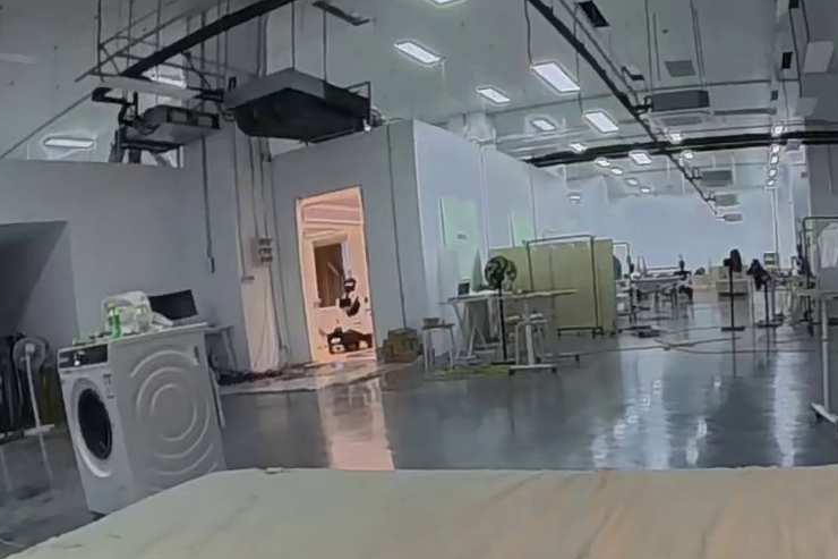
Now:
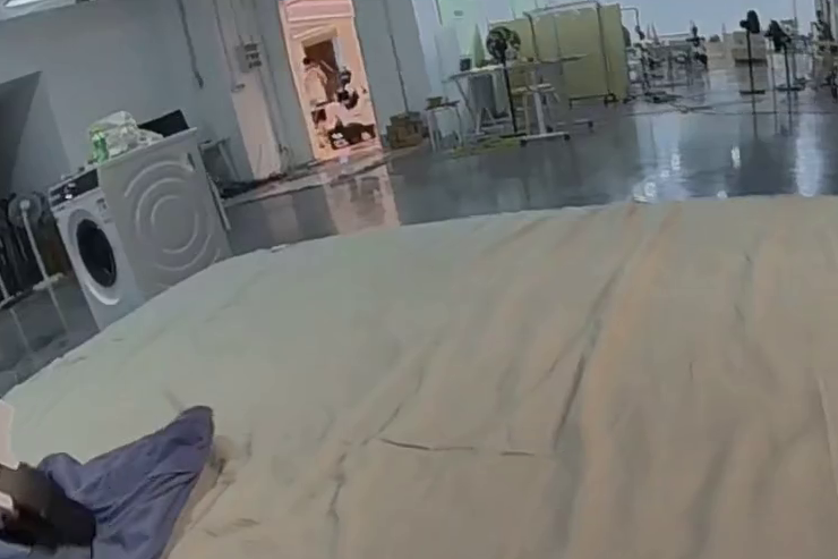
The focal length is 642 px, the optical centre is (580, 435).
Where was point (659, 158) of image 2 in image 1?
[641, 395]
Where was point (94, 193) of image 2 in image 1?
[102, 366]
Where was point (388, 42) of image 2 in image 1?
[394, 256]
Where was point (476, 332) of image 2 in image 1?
out of view
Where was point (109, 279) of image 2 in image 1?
[103, 452]
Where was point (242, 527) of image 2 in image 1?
out of view
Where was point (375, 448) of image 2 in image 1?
out of view
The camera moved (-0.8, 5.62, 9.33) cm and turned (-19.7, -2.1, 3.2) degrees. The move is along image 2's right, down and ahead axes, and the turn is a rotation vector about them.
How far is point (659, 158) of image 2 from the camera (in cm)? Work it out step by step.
Same point in image 1: (641, 395)
Lens distortion: too large to triangulate
Depth by eye ≈ 414.3 cm
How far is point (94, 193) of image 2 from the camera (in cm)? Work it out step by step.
Same point in image 1: (102, 366)
Lens distortion: too large to triangulate
Depth by eye ≈ 207.3 cm
